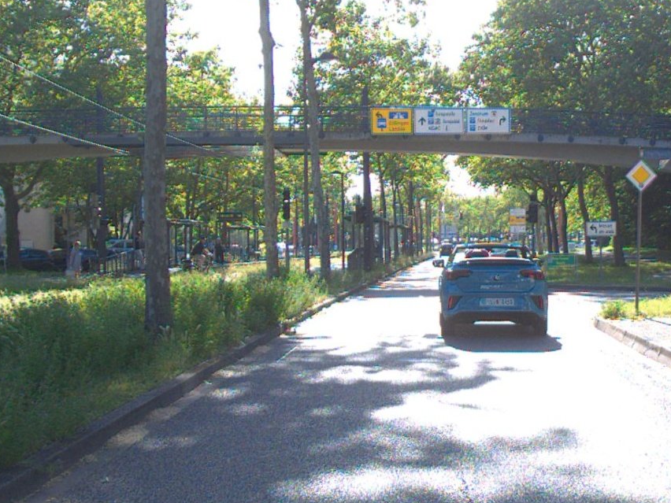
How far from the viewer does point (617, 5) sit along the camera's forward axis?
59648 mm

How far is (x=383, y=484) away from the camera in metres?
8.01

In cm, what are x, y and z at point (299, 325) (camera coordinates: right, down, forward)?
(-62, 123, 2242)

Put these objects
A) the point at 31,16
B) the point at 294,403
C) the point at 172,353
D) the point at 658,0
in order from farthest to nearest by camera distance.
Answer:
the point at 31,16 > the point at 658,0 > the point at 172,353 > the point at 294,403

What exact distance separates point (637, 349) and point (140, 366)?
307 inches

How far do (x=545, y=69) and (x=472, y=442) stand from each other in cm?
5806

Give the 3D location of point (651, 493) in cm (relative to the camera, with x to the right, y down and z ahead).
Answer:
(193, 141, 766)

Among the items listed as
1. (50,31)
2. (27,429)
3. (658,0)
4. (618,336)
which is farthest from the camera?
(50,31)

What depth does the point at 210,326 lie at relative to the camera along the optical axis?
15.8 m

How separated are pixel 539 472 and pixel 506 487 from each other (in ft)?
1.60

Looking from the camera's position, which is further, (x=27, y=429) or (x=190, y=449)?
(x=190, y=449)

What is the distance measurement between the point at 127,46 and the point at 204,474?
180ft

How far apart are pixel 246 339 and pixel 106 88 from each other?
160 feet

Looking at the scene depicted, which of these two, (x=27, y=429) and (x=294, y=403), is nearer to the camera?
(x=27, y=429)

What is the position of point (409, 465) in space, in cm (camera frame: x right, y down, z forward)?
(51, 138, 860)

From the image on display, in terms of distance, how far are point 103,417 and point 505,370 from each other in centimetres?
628

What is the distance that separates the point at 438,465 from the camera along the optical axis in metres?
8.76

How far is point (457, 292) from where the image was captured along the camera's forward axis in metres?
19.9

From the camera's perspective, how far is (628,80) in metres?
55.8

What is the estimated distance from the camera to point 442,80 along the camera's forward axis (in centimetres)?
6160

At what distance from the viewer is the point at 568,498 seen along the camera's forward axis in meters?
7.59

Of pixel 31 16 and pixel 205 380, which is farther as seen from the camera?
pixel 31 16

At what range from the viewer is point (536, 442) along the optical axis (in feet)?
31.5
